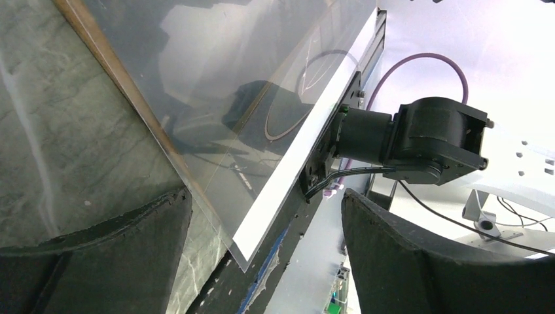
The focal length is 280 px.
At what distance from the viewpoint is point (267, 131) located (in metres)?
0.21

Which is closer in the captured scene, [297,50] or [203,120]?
[203,120]

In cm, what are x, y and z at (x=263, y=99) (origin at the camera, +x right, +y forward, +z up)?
(-0.9, 19.7, 4.2)

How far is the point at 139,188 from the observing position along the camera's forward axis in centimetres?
12.4

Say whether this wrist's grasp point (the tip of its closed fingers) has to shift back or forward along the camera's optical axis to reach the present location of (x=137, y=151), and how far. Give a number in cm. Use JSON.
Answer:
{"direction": "back", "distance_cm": 3.0}

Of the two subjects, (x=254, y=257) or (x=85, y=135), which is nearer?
(x=85, y=135)

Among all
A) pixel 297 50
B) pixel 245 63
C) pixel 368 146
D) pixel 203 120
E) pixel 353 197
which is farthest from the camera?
pixel 368 146

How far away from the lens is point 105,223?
0.304 feet

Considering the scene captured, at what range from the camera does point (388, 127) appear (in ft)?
1.03

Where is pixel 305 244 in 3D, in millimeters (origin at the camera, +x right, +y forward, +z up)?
(38, 371, -113)

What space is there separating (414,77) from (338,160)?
0.32m

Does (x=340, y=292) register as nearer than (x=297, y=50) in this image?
No

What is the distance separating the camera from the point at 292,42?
0.712ft

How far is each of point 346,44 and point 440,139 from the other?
152 mm

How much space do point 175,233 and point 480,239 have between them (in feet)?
2.72

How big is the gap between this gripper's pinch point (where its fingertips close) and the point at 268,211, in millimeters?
96

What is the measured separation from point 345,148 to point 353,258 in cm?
22.7

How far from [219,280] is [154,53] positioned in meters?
0.16

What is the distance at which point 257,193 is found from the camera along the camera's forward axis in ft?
0.72

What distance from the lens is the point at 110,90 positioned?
4.05 inches

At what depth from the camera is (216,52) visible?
0.15m

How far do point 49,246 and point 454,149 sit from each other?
30.1cm

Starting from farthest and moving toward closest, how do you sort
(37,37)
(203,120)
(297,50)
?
1. (297,50)
2. (203,120)
3. (37,37)

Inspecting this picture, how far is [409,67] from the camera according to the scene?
0.56m

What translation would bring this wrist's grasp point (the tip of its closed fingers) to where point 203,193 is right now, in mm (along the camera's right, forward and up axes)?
(-36, 15, -3)

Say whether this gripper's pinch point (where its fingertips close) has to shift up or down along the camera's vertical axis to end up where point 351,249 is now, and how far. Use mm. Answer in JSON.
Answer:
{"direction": "down", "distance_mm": 23}

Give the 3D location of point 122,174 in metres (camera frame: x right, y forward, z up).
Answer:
(-0.063, 0.115, -0.007)
